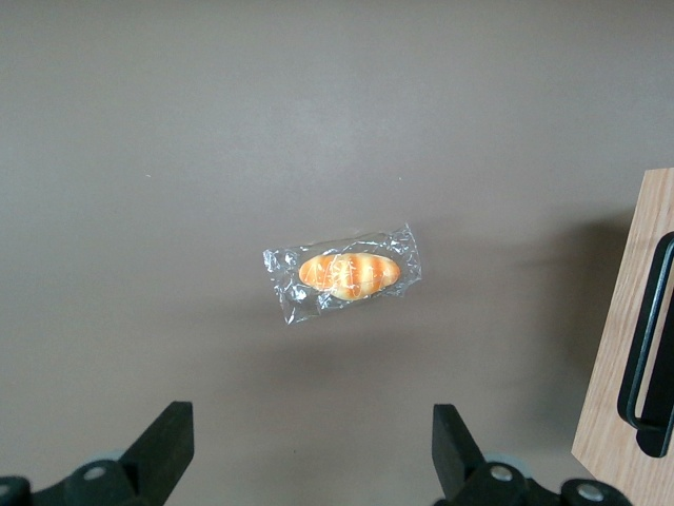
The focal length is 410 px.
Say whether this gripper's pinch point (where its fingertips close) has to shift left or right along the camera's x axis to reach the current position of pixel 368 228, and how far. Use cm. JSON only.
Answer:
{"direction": "right", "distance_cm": 5.0}

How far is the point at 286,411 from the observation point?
571 millimetres

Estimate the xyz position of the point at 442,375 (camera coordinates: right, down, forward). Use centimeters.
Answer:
(14.6, 16.6, 57.9)

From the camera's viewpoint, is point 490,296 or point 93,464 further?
point 490,296

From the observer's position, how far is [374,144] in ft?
1.747

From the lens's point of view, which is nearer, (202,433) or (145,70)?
(145,70)

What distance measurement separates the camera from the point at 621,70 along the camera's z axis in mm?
537

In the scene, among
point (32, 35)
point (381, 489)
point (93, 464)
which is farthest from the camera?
point (381, 489)

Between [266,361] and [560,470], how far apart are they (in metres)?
0.472

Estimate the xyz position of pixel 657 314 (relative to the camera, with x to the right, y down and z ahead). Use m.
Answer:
(0.261, 0.046, 0.334)

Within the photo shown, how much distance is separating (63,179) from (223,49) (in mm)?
262

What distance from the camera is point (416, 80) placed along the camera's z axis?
0.525 meters

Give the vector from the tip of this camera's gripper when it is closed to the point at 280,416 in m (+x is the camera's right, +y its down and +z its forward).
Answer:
(-0.071, 0.170, 0.409)

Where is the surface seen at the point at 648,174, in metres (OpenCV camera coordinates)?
(0.294, -0.080, 0.388)

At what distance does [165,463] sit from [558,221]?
1.884 feet

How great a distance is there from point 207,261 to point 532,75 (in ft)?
1.613

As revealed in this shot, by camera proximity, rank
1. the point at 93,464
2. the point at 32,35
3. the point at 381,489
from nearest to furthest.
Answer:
the point at 93,464 < the point at 32,35 < the point at 381,489

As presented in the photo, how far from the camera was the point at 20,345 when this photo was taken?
1.772 ft

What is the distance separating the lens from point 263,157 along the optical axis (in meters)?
0.527

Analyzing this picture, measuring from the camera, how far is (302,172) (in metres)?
0.532

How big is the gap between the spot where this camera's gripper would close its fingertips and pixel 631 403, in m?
0.316

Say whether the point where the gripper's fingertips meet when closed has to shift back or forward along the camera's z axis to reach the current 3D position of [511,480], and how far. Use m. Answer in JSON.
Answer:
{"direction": "back", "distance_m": 0.066}

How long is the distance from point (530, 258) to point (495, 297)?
7.2 cm

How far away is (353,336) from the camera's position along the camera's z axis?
56.3 cm

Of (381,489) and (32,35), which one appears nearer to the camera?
(32,35)

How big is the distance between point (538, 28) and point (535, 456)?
600 millimetres

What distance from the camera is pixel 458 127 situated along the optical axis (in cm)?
53.6
